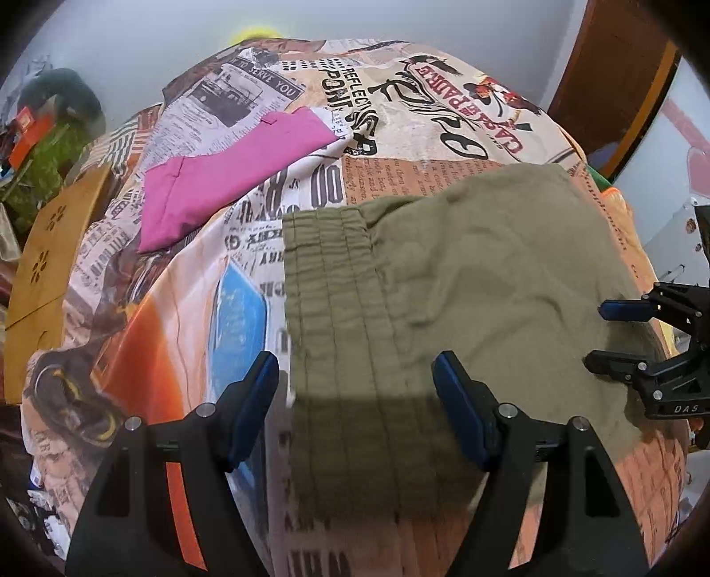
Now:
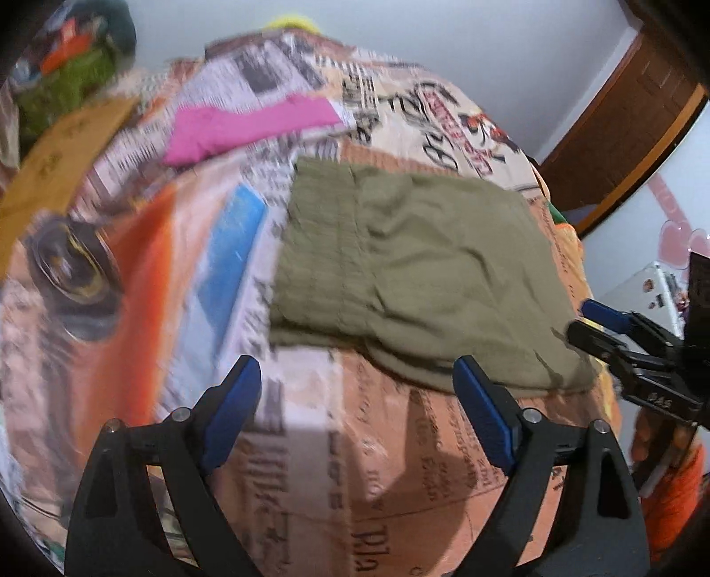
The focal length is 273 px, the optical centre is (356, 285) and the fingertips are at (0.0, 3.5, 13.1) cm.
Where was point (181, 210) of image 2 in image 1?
[168, 320]
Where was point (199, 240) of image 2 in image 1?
[197, 363]
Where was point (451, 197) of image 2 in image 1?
[490, 206]
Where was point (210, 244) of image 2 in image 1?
[209, 370]
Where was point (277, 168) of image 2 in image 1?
[268, 227]
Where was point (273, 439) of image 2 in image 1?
out of view
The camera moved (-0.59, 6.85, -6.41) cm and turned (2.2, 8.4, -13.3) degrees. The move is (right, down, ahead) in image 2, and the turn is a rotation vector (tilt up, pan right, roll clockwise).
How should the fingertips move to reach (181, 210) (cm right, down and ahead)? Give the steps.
In image 1: (168, 320)
Lens distortion: large, but it has little effect on this depth
Without the rotation = (168, 320) rotated by (-2.2, -8.4, 13.3) degrees = (97, 281)
Parallax in x = 97 - 181 = -84 px
Pixels from centre = 97 - 356 = -259 px
Depth = (focal length × move right - pixels from centre × move ahead) / parallax = (273 × (-0.59) - (-259) × (-6.41)) / (-84) = (-161.07 - 1660.19) / (-84) = -1821.26 / (-84) = 21.7 cm
Right of the camera ≈ -16.9 cm
Down from the camera ≈ -7.3 cm
From the fingertips = (right, down, depth) - fingertips = (-16.9, -7.3, 21.7) - (0.0, 3.5, 13.1) = (-16.9, -10.8, 8.6) cm
Would closing now pinch that exact spot? no
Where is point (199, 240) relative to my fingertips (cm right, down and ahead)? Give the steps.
In image 1: (197, 363)
Lens distortion: too large to triangulate
Depth by eye ≈ 20.4 cm
Right of the camera ≈ -13.4 cm
Down from the camera ≈ -3.9 cm
From the fingertips = (right, down, depth) - fingertips = (-13.4, -3.9, 20.4) - (0.0, 3.5, 13.1) = (-13.4, -7.4, 7.3) cm
Would closing now pinch that exact spot? no
